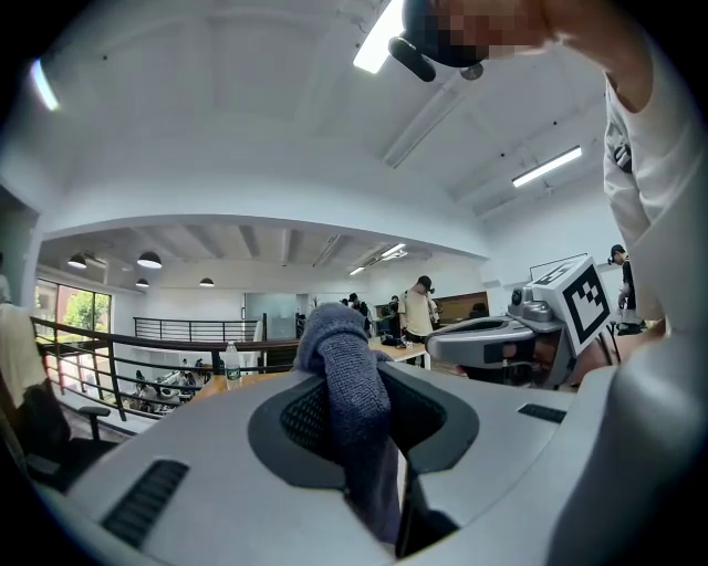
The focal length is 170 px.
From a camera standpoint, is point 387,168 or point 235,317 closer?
point 387,168

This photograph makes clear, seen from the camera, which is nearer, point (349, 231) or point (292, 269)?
point (349, 231)

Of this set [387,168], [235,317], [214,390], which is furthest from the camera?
[235,317]

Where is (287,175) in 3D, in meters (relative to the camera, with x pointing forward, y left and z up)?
(1.580, 0.742, 1.176)

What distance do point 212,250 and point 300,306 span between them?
3.94 metres

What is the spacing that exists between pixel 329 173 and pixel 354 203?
51.0 centimetres

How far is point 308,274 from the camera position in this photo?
6626 mm

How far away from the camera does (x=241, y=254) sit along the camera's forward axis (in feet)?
17.49

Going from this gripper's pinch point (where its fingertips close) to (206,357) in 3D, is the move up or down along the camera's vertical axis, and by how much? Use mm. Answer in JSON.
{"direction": "down", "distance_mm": 2414}

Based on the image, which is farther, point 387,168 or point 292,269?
point 292,269

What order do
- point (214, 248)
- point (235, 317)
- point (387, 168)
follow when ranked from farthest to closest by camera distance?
point (235, 317), point (214, 248), point (387, 168)

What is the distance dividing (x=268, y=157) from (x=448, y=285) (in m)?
4.84

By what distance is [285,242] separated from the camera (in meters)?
4.81

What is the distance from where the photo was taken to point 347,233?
1888 millimetres

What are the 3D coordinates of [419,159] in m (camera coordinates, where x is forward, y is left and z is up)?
(2.226, -1.041, 1.963)

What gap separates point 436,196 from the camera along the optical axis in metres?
2.61

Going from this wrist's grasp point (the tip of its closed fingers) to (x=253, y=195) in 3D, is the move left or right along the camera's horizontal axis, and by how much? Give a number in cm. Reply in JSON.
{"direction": "left", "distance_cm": 100.0}

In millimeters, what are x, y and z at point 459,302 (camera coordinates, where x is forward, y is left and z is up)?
(4065, -2828, -550)

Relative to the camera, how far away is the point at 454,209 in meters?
2.79

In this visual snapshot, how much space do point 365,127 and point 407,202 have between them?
48.02 inches

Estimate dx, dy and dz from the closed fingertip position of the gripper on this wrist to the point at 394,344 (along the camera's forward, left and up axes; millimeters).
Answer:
(1953, -506, -758)

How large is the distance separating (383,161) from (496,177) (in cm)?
207.8

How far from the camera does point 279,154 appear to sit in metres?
1.58

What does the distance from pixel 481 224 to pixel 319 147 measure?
3.71m

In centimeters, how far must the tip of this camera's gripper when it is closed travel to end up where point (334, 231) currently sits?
181.9

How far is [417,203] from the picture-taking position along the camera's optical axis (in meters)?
2.34

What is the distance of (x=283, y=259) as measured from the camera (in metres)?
6.11
